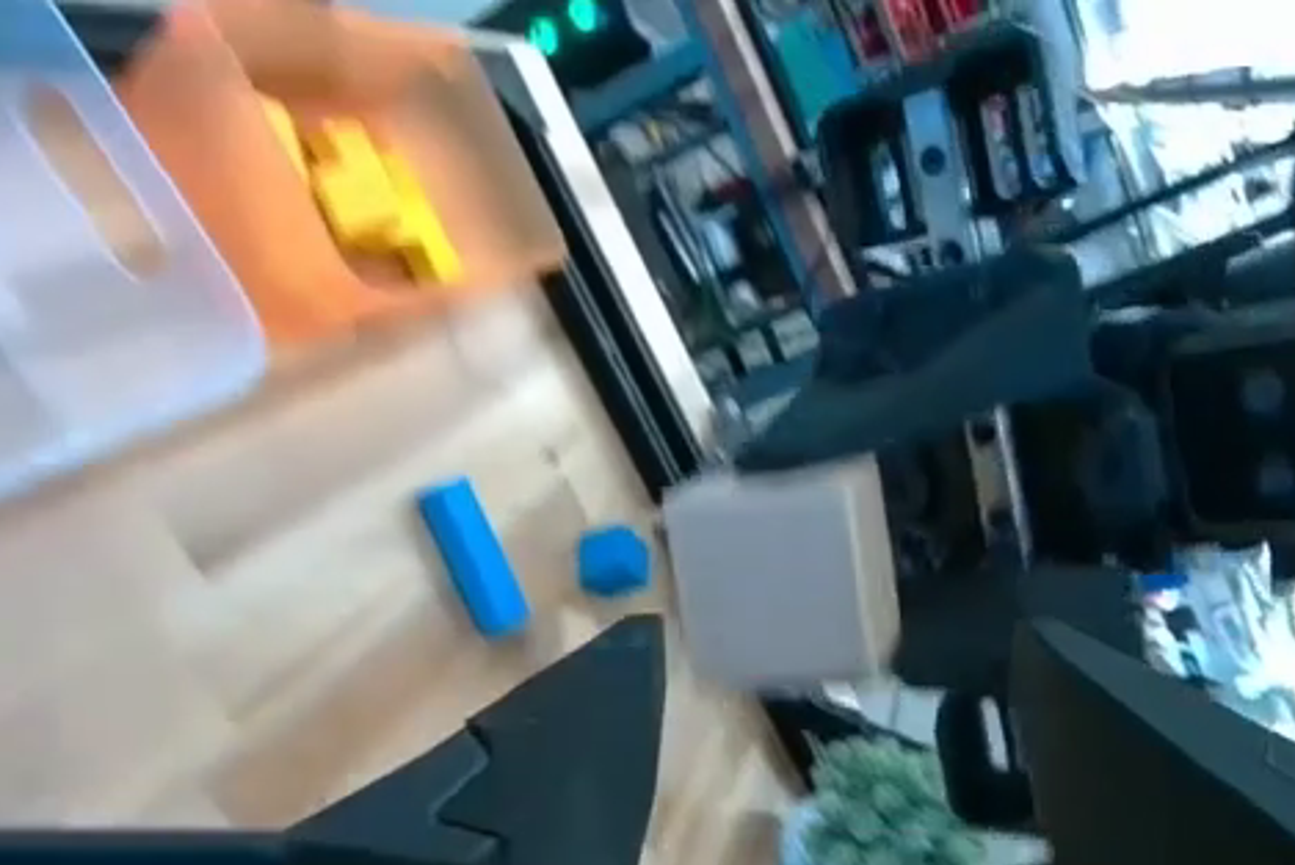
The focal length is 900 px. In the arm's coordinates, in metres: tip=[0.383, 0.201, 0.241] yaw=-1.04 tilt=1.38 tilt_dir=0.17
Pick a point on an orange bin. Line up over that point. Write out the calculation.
Orange bin: pixel (299, 205)
Going straight down, the gripper lands: left of the image
Offset right in the image: about -0.044 m (measured in the arm's xy plane; from this camera angle, the point appears right of the landing spot)
Offset up in the image: about 0.246 m
Image right, in the arm's axes = (cos(yaw), sin(yaw)) = (cos(-1.04), sin(-1.04)) = (0.506, -0.862)
Image up, in the arm's axes = (-sin(yaw), cos(yaw)) = (0.862, 0.506)
Move = offset right * image right + offset up * image up = -0.044 * (0.506, -0.862) + 0.246 * (0.862, 0.506) = (0.190, 0.162) m
New position = tip + move = (0.383, 0.201) + (0.190, 0.162) = (0.573, 0.363) m
Distance to move = sqrt(0.190^2 + 0.162^2) = 0.250 m
Lined up before moving (within 0.02 m)? 0.250 >= 0.02, so no
